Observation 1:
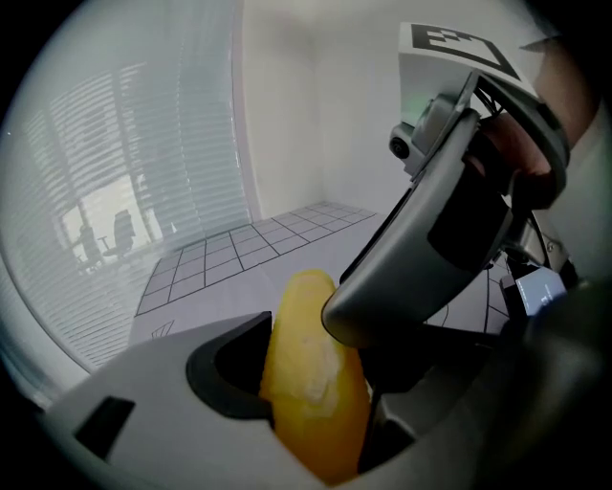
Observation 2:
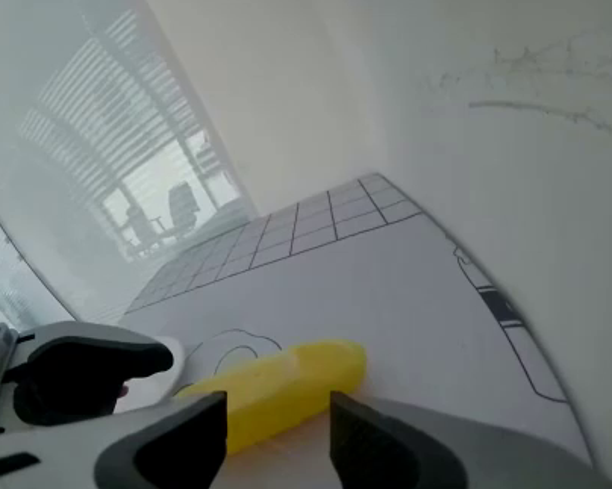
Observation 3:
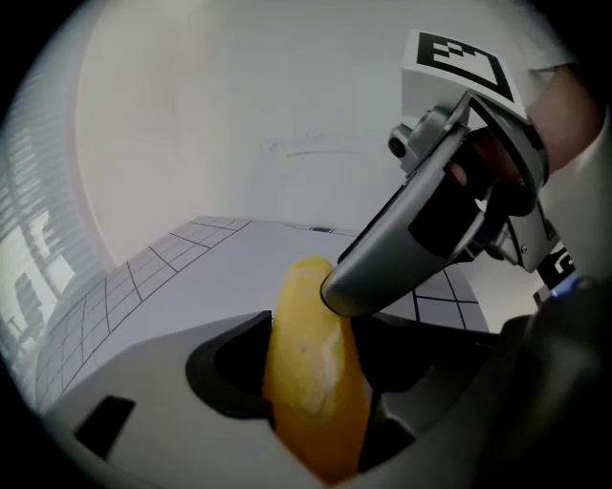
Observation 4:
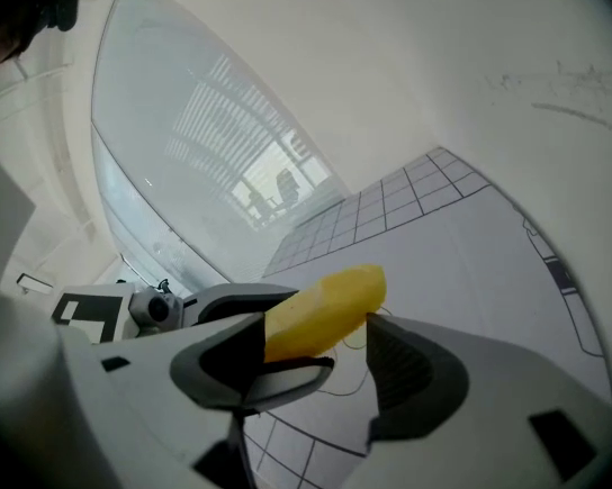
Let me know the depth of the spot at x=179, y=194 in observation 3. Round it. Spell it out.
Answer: Thirty-one centimetres
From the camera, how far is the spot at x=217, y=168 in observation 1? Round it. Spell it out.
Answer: Thirty-two centimetres
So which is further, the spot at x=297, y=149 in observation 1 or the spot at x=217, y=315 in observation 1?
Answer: The spot at x=297, y=149 in observation 1
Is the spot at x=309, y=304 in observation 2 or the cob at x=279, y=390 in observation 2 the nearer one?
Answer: The cob at x=279, y=390 in observation 2
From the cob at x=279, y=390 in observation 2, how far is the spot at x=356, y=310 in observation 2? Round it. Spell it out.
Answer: Eleven centimetres
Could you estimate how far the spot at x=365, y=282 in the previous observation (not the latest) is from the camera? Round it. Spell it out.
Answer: Five centimetres
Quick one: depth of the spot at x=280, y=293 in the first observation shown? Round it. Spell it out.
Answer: Eighteen centimetres
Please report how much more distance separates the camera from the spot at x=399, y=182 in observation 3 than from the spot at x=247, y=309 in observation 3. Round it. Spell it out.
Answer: Five centimetres
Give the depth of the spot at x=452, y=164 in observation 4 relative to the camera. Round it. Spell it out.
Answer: Twenty-four centimetres
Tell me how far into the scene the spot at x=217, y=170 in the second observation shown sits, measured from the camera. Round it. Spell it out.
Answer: Forty-nine centimetres
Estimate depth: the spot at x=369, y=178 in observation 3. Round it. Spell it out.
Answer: Nineteen centimetres
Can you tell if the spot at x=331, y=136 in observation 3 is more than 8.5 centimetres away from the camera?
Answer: Yes
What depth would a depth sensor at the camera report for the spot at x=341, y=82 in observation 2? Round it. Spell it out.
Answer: Forty centimetres
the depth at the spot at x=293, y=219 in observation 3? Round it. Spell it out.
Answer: Twenty-seven centimetres
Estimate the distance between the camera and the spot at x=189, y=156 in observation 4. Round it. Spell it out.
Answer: Fifty-six centimetres
